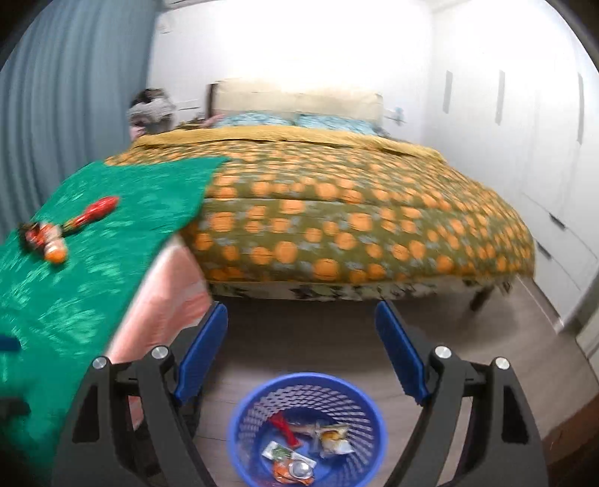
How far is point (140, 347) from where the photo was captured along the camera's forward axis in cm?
19.1

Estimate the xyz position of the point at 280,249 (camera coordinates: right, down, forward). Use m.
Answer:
(-0.039, 0.012, 0.463)

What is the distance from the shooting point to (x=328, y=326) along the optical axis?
0.753 m

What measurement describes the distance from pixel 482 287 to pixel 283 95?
2.150 metres

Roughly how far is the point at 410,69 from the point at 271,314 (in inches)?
107.28

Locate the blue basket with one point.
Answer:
[236, 424]

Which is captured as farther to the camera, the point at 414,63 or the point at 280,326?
the point at 414,63

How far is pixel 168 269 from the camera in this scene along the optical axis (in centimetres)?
28.2

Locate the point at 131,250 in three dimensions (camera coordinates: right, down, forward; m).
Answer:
(-0.248, 0.009, 0.277)

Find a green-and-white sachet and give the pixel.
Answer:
[281,452]

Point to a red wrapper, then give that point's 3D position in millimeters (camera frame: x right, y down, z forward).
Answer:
(285, 430), at (-33, 424, 400)

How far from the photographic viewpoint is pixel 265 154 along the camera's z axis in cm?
76.4

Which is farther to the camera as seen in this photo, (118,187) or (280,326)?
(280,326)

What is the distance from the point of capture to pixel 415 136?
2248 millimetres

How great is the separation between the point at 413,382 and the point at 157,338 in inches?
11.30

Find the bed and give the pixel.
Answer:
(356, 225)

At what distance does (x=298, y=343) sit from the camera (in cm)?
69.0

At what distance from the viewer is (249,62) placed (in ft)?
5.876

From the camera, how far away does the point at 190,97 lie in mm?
1956

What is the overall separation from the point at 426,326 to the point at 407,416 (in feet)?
1.245

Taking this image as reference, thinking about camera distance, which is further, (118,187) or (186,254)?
(118,187)
